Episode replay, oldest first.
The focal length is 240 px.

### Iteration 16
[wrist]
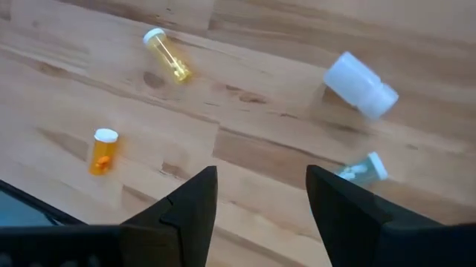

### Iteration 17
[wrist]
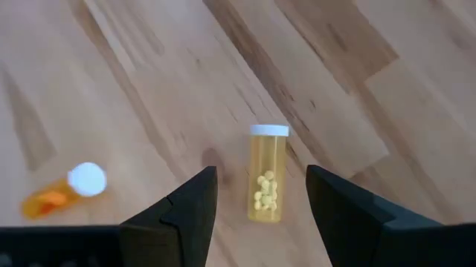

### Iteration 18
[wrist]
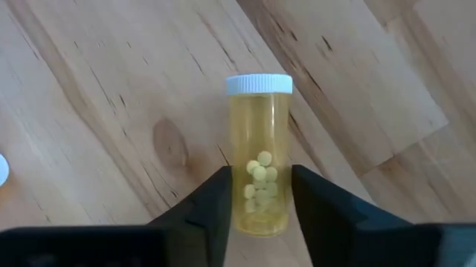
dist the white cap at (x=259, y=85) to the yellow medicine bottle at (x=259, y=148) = 24 millimetres
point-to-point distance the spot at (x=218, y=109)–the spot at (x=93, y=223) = 89 millimetres
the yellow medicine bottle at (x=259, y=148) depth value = 92 millimetres
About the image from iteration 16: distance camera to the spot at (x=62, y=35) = 335 millimetres
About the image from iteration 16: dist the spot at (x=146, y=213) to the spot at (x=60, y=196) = 428 millimetres
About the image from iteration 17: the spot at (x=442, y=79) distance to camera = 158 millimetres
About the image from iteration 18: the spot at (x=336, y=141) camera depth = 106 millimetres
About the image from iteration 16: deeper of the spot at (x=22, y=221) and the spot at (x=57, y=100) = the spot at (x=22, y=221)
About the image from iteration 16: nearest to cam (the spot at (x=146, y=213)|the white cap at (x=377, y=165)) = the spot at (x=146, y=213)
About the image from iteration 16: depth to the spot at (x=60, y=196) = 385 millimetres
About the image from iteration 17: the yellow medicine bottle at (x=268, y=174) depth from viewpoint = 170 millimetres
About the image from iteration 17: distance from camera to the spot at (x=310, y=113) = 173 millimetres
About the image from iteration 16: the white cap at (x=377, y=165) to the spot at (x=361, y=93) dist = 69 millimetres
